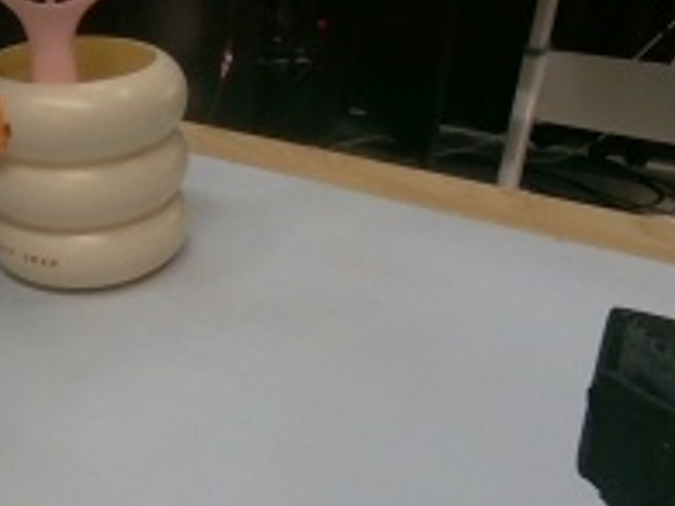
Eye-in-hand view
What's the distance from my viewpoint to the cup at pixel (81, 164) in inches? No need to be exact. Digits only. 12
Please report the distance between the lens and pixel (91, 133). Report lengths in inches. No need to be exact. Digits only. 12
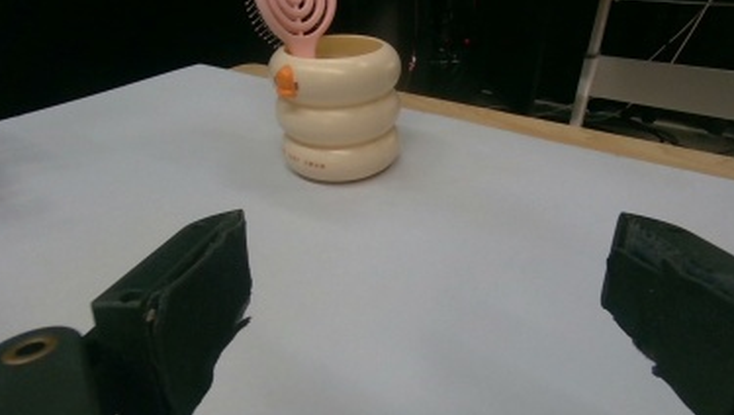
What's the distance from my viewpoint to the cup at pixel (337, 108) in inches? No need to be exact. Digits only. 12
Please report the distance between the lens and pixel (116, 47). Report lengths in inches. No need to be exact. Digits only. 34
